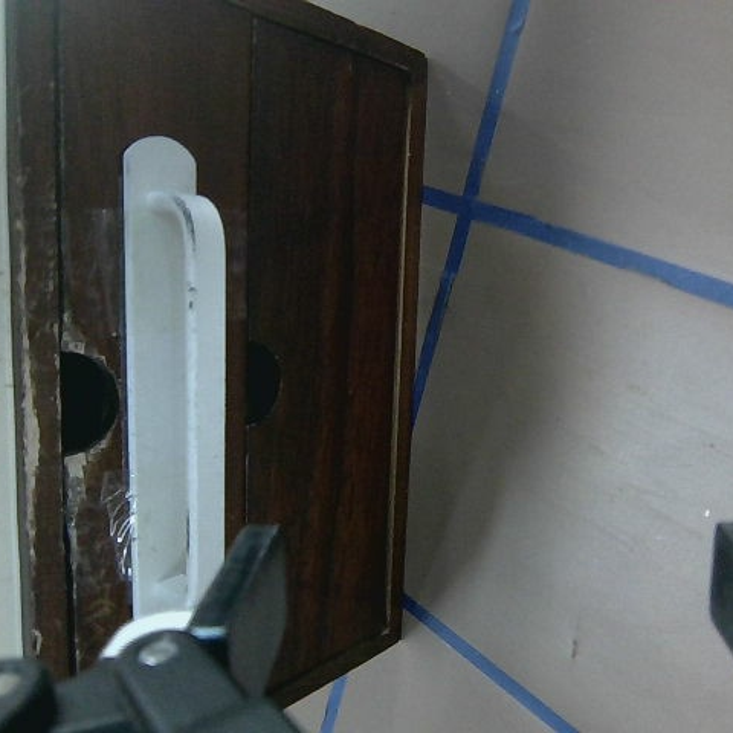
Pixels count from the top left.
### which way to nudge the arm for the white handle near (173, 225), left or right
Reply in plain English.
From what I can see, left.

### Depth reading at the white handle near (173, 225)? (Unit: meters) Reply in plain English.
The depth is 0.271 m.

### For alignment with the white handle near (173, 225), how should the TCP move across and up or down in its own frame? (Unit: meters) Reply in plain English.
Move the gripper 0.118 m left and 0.066 m up.

